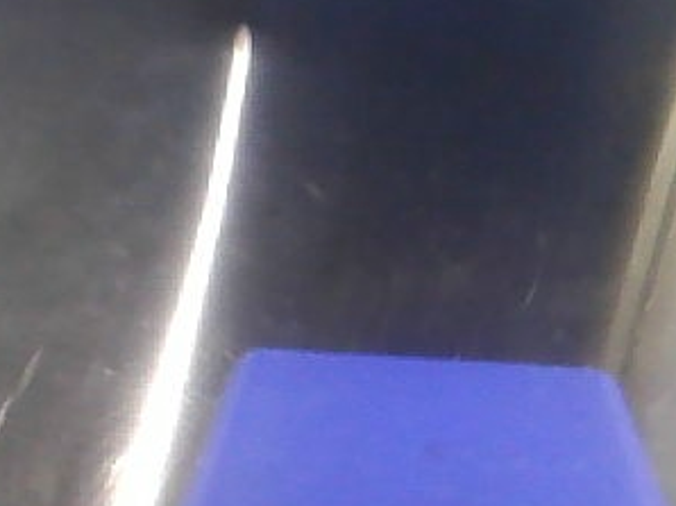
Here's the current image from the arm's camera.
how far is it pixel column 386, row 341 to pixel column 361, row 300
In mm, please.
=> approximately 15 millimeters
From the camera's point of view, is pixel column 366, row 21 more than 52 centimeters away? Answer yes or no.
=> no
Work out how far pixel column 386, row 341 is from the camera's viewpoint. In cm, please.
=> approximately 31 centimeters
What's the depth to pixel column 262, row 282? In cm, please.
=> approximately 32 centimeters
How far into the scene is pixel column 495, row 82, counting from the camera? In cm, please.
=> approximately 36 centimeters
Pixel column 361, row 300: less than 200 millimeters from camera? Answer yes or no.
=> no
